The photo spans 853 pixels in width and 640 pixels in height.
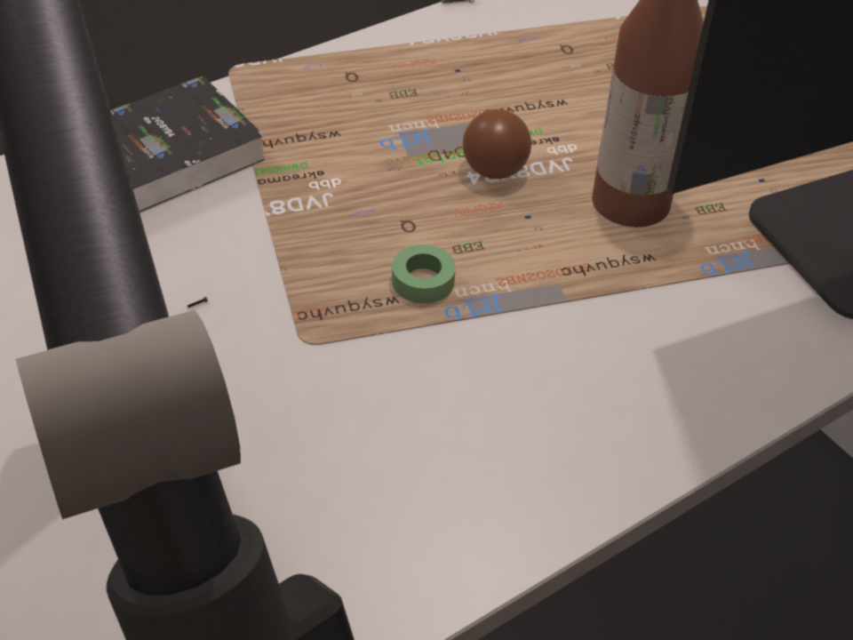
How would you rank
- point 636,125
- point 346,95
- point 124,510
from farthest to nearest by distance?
point 346,95, point 636,125, point 124,510

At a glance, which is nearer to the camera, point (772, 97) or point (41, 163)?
point (41, 163)

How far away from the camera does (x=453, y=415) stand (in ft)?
3.322

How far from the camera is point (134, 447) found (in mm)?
455

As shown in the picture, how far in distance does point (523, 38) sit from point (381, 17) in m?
1.273

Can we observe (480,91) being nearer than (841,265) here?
No

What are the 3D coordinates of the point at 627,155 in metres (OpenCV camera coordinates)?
(0.181, -0.148, 1.119)

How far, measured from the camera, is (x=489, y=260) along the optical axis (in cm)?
113.8

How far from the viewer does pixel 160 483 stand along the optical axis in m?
0.472

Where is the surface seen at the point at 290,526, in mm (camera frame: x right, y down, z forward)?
(-102, 155, 933)

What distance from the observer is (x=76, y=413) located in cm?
44.9

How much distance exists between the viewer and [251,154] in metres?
1.213

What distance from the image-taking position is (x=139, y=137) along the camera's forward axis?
119.8cm

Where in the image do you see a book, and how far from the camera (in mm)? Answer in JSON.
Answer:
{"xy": [183, 140], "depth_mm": 1196}

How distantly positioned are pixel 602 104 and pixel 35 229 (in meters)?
0.890

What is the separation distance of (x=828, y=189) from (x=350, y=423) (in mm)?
537

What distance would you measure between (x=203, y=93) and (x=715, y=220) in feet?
1.703

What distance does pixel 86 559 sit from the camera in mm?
908
